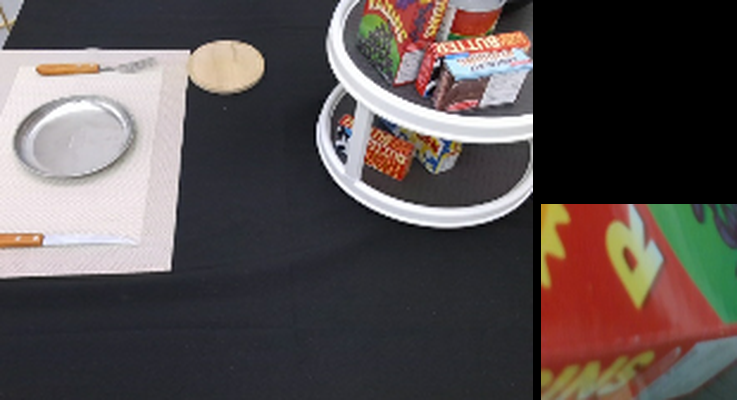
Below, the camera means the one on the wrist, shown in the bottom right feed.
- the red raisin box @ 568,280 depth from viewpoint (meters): 0.076
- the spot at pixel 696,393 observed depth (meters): 0.151
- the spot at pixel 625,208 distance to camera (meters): 0.094
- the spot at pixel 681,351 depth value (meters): 0.100
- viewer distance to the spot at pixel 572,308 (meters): 0.074
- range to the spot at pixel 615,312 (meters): 0.081
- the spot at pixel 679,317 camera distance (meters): 0.095
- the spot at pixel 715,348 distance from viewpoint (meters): 0.113
